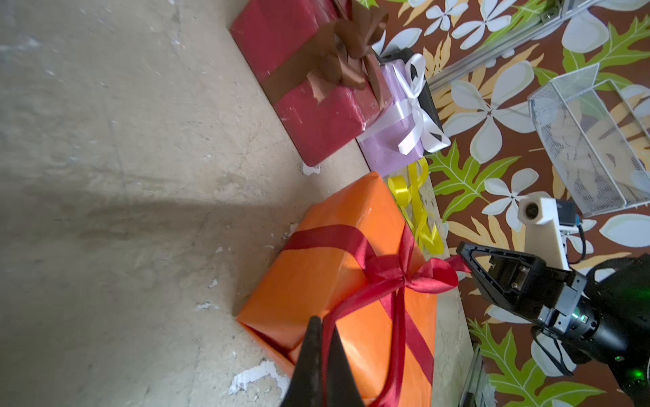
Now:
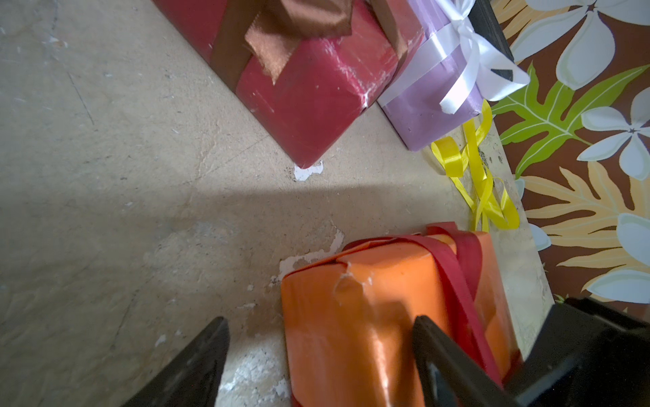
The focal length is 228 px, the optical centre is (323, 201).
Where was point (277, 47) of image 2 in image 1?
[321, 85]
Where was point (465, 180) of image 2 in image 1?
[408, 211]
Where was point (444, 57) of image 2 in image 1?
[402, 117]
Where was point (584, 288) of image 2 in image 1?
[486, 312]
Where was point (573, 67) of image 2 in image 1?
[480, 148]
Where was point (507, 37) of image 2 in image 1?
[440, 118]
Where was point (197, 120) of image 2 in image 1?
[250, 115]
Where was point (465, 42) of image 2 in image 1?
[415, 112]
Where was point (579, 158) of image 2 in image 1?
[483, 211]
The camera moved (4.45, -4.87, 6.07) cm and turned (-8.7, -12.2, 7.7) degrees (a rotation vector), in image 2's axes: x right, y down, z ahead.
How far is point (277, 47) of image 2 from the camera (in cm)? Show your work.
Same point in image 1: (321, 85)
Lens distortion: small, but non-square pixels can throw off triangulation
Depth ≈ 10.3 cm
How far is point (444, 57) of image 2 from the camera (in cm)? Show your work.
Same point in image 1: (402, 117)
Lens distortion: small, but non-square pixels can throw off triangulation
Depth ≈ 20.2 cm
